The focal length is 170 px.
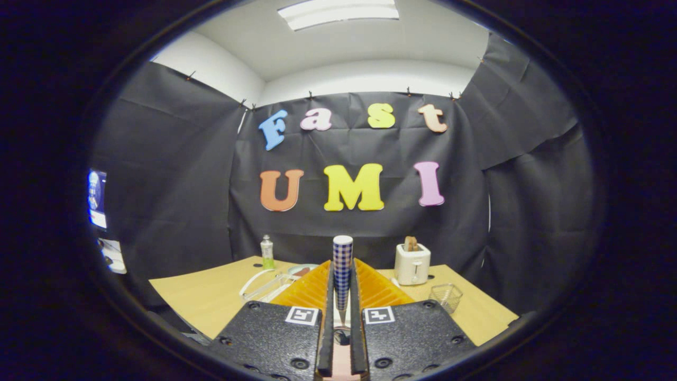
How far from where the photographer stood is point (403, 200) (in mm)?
928

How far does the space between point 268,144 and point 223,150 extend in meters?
0.363

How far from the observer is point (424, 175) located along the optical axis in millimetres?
930

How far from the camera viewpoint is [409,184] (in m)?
0.936

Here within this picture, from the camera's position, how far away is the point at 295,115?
1.107 meters

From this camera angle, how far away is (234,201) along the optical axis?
1.029 metres

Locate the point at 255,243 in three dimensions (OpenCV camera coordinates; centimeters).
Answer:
(-59.6, 37.1, 100.1)

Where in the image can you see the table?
[211,296]

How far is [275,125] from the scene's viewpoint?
1.098 meters

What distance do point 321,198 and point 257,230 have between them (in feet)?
1.660

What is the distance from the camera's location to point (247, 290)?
423 mm

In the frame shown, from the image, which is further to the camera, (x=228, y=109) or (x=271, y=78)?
(x=271, y=78)

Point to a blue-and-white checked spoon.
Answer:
(342, 254)

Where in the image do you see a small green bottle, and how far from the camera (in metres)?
[267, 253], 0.710 metres

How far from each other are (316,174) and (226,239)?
84.5cm

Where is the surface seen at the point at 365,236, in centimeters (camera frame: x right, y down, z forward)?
(12.5, 26.3, 92.5)

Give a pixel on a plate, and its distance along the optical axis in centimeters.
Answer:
[303, 269], 72.8 centimeters

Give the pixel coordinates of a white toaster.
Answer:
[412, 264]

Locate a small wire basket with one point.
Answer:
[447,296]

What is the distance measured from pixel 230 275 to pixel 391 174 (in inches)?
40.61

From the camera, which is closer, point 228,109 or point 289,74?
point 228,109

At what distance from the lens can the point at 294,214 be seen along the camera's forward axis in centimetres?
99.8

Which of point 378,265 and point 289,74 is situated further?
point 289,74
